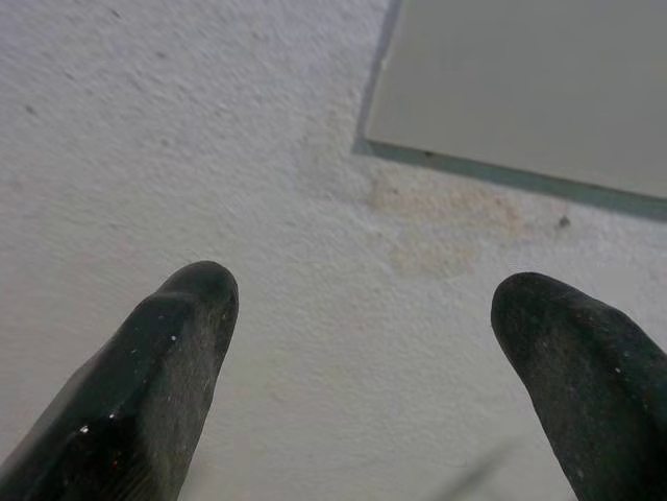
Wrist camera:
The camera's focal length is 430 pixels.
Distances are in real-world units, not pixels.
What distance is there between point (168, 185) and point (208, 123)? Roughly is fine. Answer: Roughly 3 cm
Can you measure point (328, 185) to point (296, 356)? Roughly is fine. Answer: Roughly 10 cm
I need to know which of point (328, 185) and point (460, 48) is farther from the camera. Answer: Point (328, 185)
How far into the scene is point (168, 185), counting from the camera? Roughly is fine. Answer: Roughly 16 cm
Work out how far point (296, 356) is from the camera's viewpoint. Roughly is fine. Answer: Roughly 21 cm
